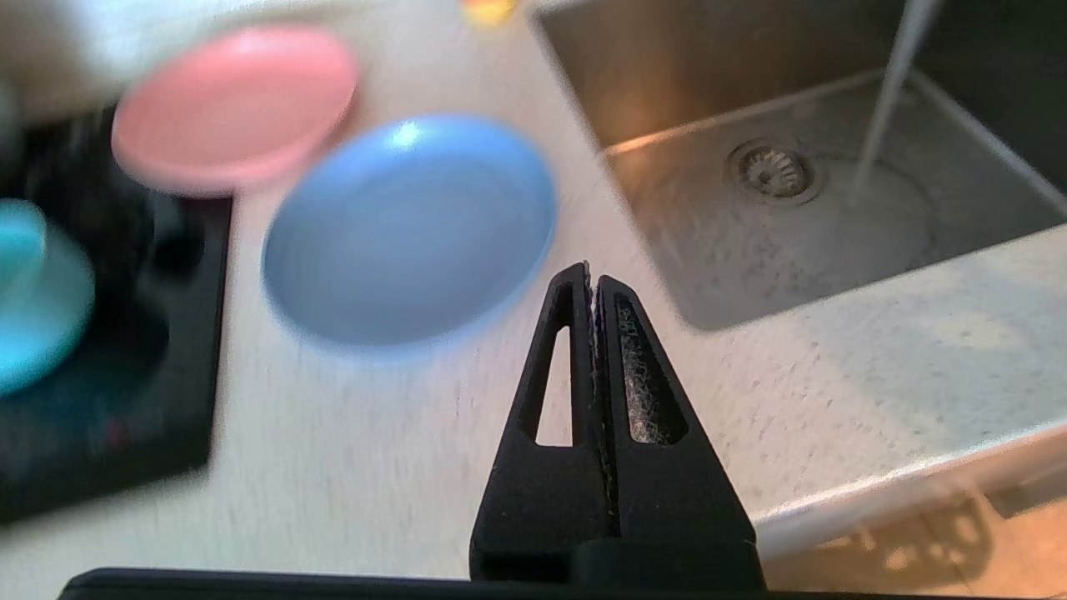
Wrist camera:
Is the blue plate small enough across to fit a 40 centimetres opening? Yes
